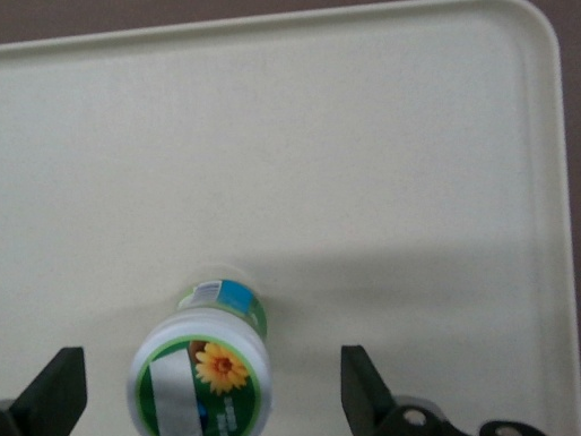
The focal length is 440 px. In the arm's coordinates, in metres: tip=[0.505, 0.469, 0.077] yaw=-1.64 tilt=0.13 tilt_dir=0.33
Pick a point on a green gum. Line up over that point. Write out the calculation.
Green gum: pixel (200, 385)
Spot straight below the gripper: (215, 349)
Error right in the image: about -0.005 m
Error up in the image: about -0.012 m
Image right, in the arm's axes = (cos(yaw), sin(yaw)) = (cos(-1.64), sin(-1.64)) = (-0.069, -0.998)
Image up, in the arm's axes = (-sin(yaw), cos(yaw)) = (0.998, -0.069)
Move = error right * image right + error up * image up = -0.005 * (-0.069, -0.998) + (-0.012) * (0.998, -0.069) = (-0.012, 0.006) m
New position = tip + move = (0.505, 0.469) + (-0.012, 0.006) = (0.493, 0.475) m
Length of the move = sqrt((-0.012)^2 + 0.006^2) = 0.013 m
Lined up already (within 0.02 m)? 0.013 < 0.02, so yes
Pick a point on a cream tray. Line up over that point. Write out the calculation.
Cream tray: pixel (215, 154)
Spot straight below the gripper: (215, 349)
Error right in the image: about -0.008 m
Error up in the image: about 0.078 m
Image right, in the arm's axes = (cos(yaw), sin(yaw)) = (cos(-1.64), sin(-1.64)) = (-0.069, -0.998)
Image up, in the arm's axes = (-sin(yaw), cos(yaw)) = (0.998, -0.069)
Move = error right * image right + error up * image up = -0.008 * (-0.069, -0.998) + 0.078 * (0.998, -0.069) = (0.078, 0.003) m
New position = tip + move = (0.505, 0.469) + (0.078, 0.003) = (0.583, 0.472) m
Length of the move = sqrt(0.078^2 + 0.003^2) = 0.078 m
Lined up already (within 0.02 m)? 0.078 >= 0.02, so no
